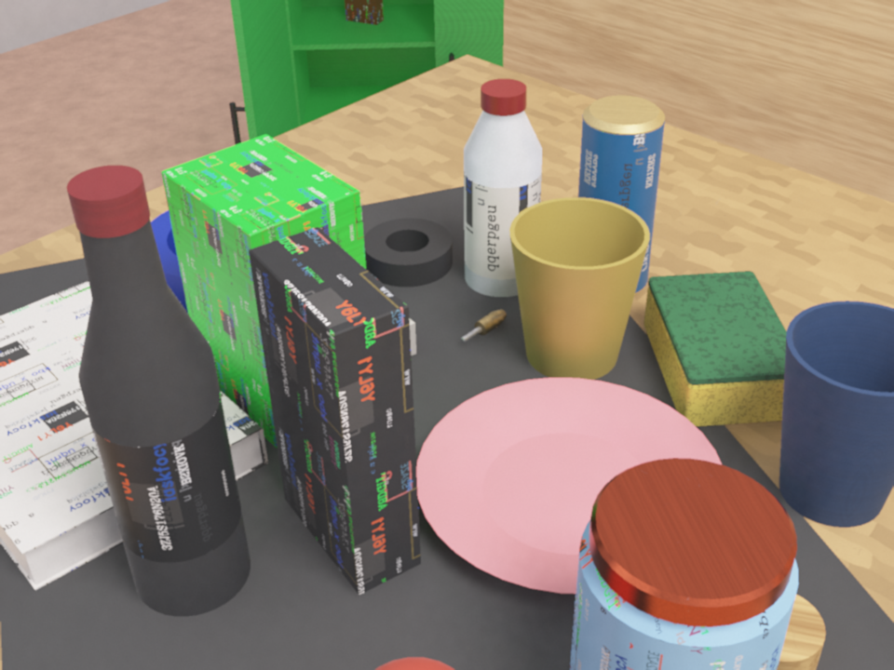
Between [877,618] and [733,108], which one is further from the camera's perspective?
[733,108]

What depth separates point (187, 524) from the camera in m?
0.52

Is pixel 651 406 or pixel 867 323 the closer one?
pixel 867 323

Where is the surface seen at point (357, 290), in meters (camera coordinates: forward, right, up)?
(0.494, -0.040, 0.020)

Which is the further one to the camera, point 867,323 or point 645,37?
point 645,37

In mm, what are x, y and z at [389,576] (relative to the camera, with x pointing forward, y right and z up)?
(572, -30, -125)

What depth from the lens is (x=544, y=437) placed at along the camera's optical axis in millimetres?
655

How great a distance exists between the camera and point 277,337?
53.2 centimetres

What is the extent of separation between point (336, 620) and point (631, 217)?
306 millimetres

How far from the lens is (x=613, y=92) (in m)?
1.12

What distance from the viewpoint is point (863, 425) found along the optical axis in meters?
0.54

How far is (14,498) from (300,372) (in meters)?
0.19

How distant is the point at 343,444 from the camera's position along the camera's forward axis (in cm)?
50.6

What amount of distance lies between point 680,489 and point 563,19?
0.78 m

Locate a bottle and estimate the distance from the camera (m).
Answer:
(498, 185), 0.730 m

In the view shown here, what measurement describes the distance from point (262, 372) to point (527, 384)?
0.532ft

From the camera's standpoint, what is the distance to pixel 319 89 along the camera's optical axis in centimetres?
226.9

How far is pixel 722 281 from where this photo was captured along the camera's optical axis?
28.47 inches
